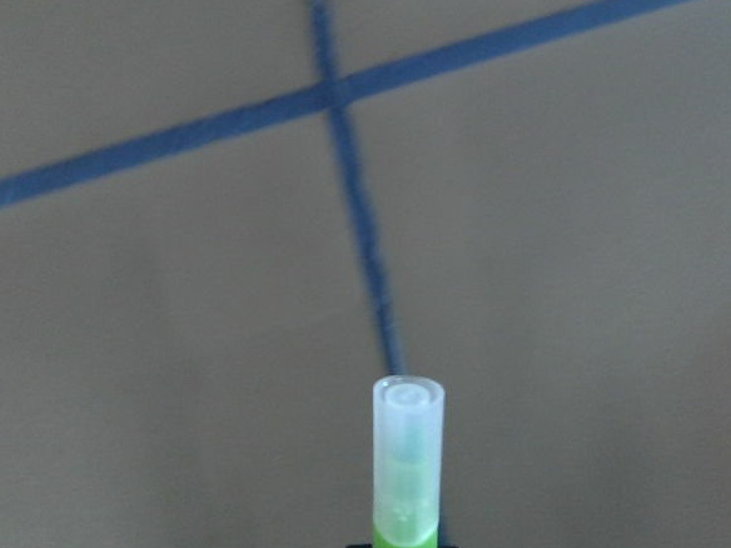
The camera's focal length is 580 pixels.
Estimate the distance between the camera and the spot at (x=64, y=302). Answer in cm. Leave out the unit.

22.6

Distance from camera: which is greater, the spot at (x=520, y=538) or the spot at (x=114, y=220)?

spot at (x=520, y=538)

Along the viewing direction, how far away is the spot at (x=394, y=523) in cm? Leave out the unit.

13.8

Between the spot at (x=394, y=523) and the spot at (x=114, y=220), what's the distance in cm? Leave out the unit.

15.6

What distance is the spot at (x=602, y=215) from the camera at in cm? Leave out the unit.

25.2

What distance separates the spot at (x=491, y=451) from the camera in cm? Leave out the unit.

25.6

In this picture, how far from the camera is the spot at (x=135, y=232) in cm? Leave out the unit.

22.6

